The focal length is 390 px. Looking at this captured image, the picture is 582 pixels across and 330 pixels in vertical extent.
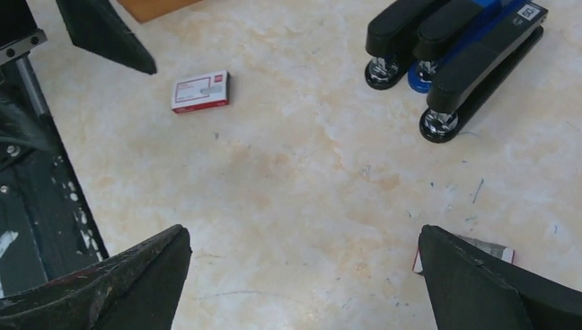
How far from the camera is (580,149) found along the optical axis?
1.024 ft

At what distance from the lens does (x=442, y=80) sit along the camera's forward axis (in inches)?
11.79

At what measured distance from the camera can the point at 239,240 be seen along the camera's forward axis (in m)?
0.380

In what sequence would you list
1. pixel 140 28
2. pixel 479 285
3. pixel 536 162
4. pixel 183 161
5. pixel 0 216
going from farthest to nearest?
pixel 140 28 → pixel 0 216 → pixel 183 161 → pixel 536 162 → pixel 479 285

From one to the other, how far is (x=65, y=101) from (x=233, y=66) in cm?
24.2

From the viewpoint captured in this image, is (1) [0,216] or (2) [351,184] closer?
(2) [351,184]

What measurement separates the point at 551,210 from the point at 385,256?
141 millimetres

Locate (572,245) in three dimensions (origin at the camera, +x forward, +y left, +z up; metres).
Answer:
(0.288, -0.223, -0.063)

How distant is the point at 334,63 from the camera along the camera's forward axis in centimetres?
42.1

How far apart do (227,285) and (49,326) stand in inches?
12.08

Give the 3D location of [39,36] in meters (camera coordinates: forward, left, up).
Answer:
(0.297, 0.182, 0.093)

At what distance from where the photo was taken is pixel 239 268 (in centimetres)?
36.9

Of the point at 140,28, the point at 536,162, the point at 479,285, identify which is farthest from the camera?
the point at 140,28

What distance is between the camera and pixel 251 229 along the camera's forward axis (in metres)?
0.379

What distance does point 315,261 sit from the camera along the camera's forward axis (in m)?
0.348

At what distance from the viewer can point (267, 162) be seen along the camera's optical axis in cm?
40.2

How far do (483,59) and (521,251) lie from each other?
15.8cm

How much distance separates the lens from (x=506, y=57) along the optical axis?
1.161 ft

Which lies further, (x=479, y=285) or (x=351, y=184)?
(x=351, y=184)

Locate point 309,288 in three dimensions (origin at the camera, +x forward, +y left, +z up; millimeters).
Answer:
(342, -17, -110)

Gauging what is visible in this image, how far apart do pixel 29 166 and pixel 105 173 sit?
116 mm

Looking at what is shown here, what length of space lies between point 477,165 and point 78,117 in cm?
47.3
